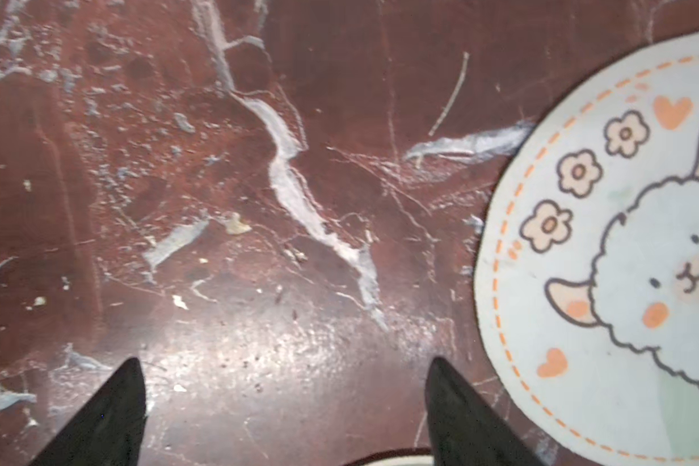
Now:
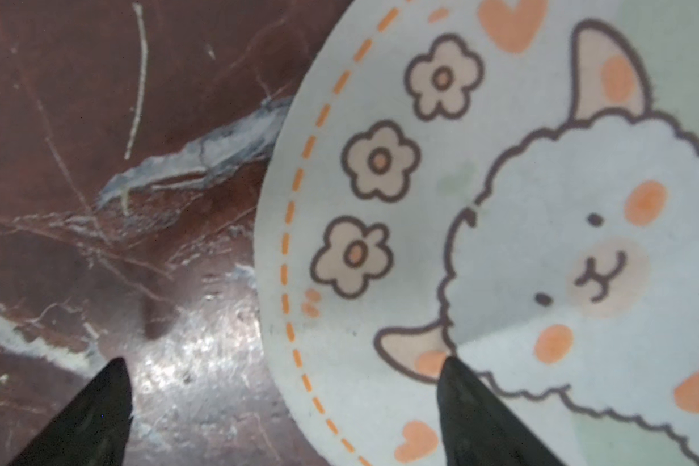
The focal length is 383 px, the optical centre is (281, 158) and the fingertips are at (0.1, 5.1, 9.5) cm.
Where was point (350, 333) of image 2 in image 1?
[531, 276]
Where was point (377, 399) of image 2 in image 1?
[536, 327]
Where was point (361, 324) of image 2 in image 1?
[540, 271]
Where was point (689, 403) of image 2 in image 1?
out of view
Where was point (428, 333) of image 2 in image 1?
[579, 288]
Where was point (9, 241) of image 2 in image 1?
[342, 167]
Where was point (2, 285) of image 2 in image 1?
[326, 193]
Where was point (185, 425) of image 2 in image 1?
[404, 316]
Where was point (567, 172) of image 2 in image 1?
[684, 206]
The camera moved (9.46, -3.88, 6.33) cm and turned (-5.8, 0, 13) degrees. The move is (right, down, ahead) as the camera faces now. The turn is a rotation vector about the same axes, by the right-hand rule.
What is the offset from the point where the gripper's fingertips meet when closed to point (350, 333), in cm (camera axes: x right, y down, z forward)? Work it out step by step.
Match in image 1: (531, 276)
Lens distortion: small
With the camera's turn undone = (531, 276) rotated by (5.8, 0, -13) degrees = (542, 178)
Parallax in x = 542 - 350 = 192 px
Pixels from centre = 542 - 281 = 261 px
Depth = (focal length * move right - pixels from centre * move ahead) / parallax = (383 * 9.46 - 261 * 6.33) / 192 = (3623.18 - 1652.13) / 192 = 1971.05 / 192 = 10.3 cm
Right of the camera ~ 1.8 cm
Down from the camera ~ 4.4 cm
From the fingertips = (right, down, depth) - fingertips = (1.8, 4.4, 10.3) - (0.1, 5.1, 9.5) = (1.7, -0.7, 0.8) cm
Between the fingers? maybe
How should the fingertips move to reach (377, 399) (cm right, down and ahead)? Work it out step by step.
Match in image 1: (536, 327)
Lens distortion: small
With the camera's turn undone = (536, 327) rotated by (5.8, 0, -13) degrees = (554, 224)
Parallax in x = 554 - 377 = 177 px
Pixels from centre = 554 - 281 = 273 px
Depth = (focal length * move right - pixels from centre * move ahead) / parallax = (383 * 9.46 - 273 * 6.33) / 177 = (3623.18 - 1728.09) / 177 = 1895.09 / 177 = 10.7 cm
Right of the camera ~ 2.7 cm
Down from the camera ~ 6.3 cm
From the fingertips = (right, down, depth) - fingertips = (2.7, 6.3, 10.7) - (0.1, 5.1, 9.5) = (2.6, 1.2, 1.2) cm
Between the fingers? maybe
